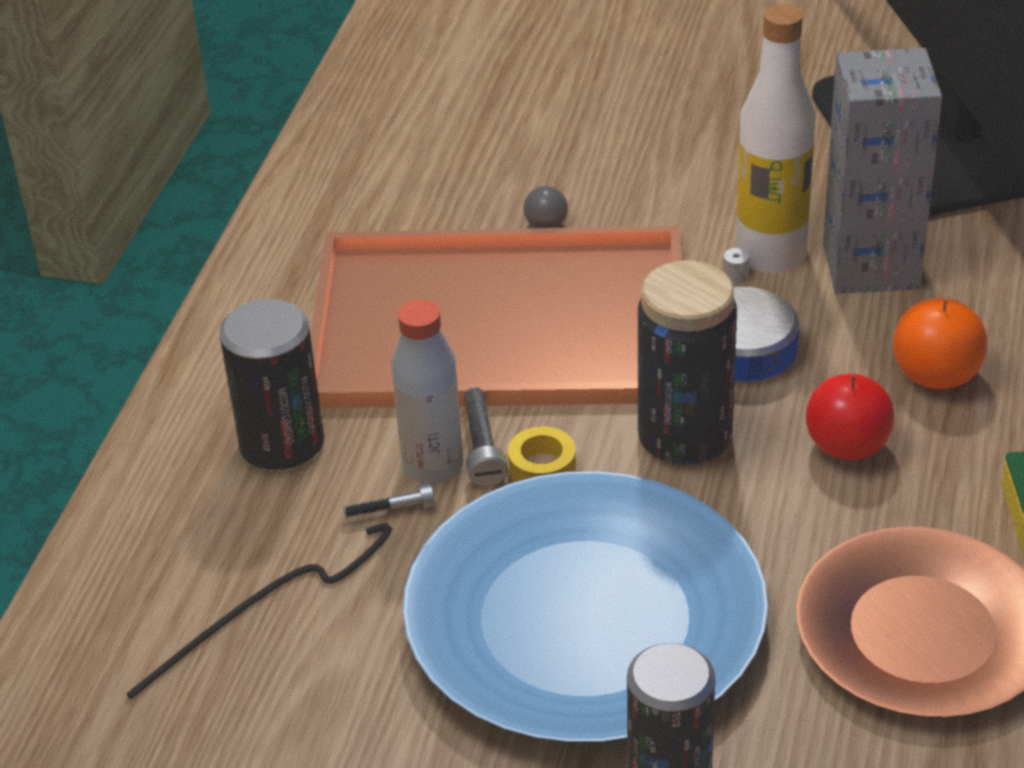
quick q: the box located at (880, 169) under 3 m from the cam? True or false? True
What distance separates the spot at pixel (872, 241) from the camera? Roughly 1.69 m from the viewpoint.
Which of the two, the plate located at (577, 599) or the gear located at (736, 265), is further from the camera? the gear
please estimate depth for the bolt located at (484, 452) Roughly 1.55 m from the viewpoint.
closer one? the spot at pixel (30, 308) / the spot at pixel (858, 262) The spot at pixel (858, 262) is the nearer one.
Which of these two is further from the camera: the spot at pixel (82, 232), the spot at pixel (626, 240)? That would be the spot at pixel (82, 232).
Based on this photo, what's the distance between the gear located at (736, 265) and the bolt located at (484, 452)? 0.31 m or so.
